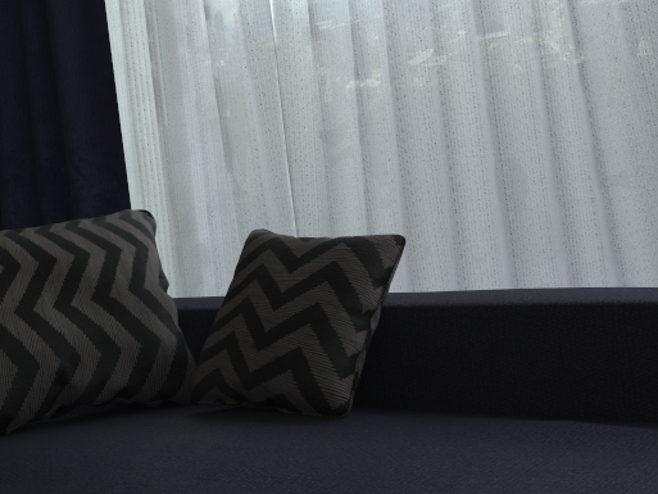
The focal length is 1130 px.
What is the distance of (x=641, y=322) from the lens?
2033mm

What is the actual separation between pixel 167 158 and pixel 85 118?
1.14ft

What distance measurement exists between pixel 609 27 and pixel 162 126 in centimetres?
140

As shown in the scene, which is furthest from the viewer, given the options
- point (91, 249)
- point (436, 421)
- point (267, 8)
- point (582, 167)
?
point (267, 8)

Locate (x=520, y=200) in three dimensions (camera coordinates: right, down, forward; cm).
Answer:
(47, -12, 282)

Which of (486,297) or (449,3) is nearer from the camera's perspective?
(486,297)

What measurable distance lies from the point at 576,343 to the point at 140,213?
1121mm

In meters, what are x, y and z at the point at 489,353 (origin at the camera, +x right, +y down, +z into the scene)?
(0.30, 0.19, 2.21)

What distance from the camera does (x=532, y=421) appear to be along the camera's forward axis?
2018 millimetres

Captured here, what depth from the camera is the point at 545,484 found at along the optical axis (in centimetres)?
168

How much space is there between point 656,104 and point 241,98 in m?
1.22

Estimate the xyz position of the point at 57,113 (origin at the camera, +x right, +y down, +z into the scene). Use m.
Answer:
(-0.90, -0.44, 3.69)

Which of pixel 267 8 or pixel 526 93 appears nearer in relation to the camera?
pixel 526 93

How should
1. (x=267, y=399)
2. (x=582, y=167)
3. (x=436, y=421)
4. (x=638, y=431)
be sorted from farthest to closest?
(x=582, y=167)
(x=267, y=399)
(x=436, y=421)
(x=638, y=431)

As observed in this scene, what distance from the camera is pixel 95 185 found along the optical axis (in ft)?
11.7

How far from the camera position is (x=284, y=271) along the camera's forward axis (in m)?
2.36

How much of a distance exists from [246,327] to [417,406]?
37cm

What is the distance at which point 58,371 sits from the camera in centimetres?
238

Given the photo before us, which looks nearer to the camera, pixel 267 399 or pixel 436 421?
pixel 436 421

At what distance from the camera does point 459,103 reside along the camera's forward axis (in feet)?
9.52

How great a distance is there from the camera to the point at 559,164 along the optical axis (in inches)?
108

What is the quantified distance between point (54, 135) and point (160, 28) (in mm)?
572

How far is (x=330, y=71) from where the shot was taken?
3.07m
